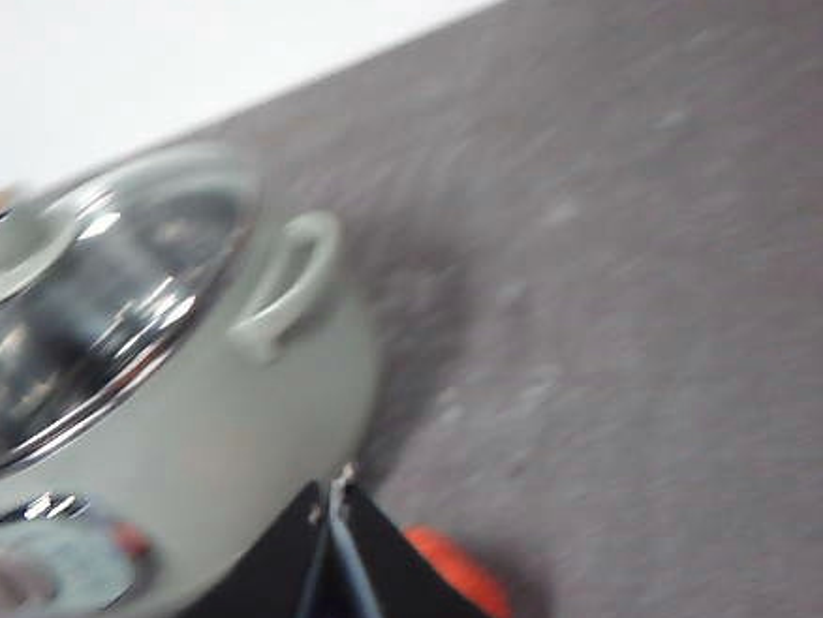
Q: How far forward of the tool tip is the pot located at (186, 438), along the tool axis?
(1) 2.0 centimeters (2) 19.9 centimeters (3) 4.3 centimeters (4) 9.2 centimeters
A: (2) 19.9 centimeters
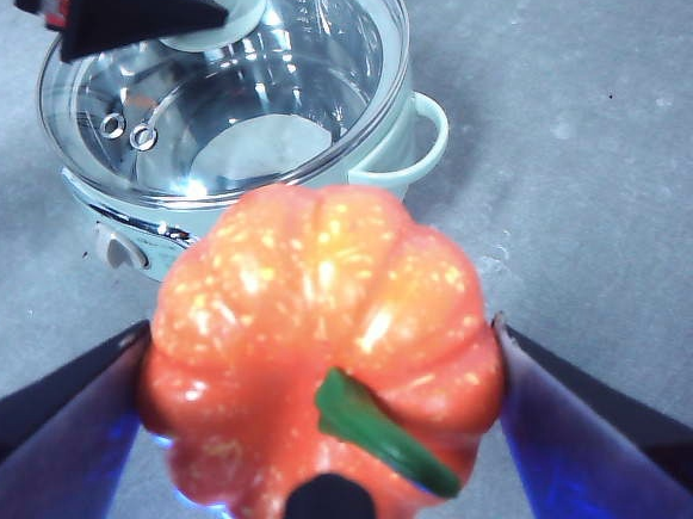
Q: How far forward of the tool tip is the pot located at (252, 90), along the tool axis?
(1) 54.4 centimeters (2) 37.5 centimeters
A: (2) 37.5 centimeters
